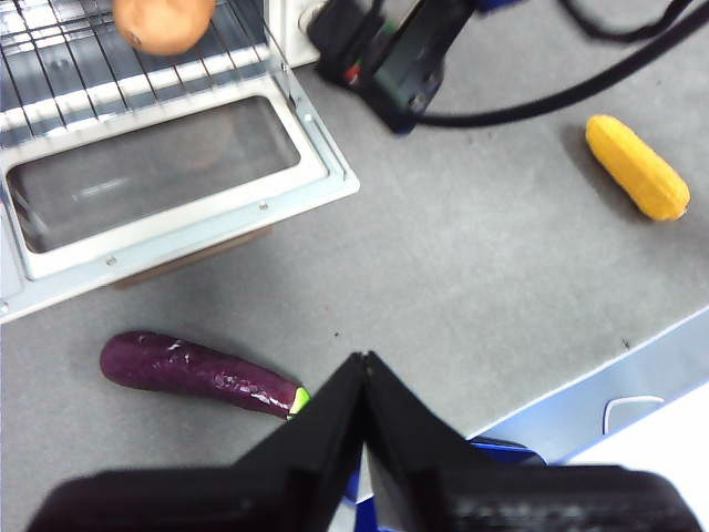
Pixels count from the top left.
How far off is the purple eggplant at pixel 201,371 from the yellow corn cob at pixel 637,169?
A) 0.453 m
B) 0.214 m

A

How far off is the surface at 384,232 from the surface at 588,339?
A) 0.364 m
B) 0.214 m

B

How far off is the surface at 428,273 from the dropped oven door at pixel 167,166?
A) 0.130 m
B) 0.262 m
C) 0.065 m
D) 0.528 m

B

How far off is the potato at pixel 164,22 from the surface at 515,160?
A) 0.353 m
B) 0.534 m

A

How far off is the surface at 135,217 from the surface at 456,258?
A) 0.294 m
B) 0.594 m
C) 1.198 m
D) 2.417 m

A

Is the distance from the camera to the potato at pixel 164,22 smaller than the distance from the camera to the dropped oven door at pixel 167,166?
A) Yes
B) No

A

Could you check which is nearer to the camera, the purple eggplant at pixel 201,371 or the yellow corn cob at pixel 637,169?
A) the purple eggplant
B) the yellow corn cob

A

